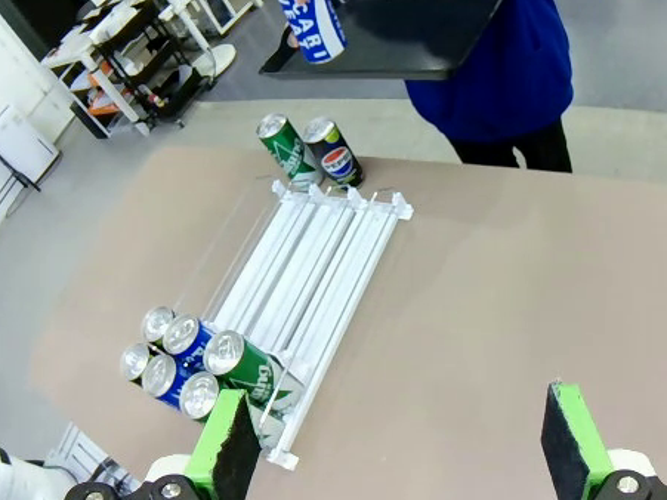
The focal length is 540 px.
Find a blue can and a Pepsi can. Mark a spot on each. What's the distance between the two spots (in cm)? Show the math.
Blue can: at (188, 335), depth ≈ 55.5 cm
Pepsi can: at (323, 135), depth ≈ 72.6 cm
Gap across the image ≈ 27.8 cm
Depth gap = 72.6 − 55.5 = 17.1 cm
Distance = √(gap across the image² + depth gap²) = √(27.8² + 17.1²) = 32.6 cm
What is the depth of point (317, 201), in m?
0.809
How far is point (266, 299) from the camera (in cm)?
73.5
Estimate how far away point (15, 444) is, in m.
1.863
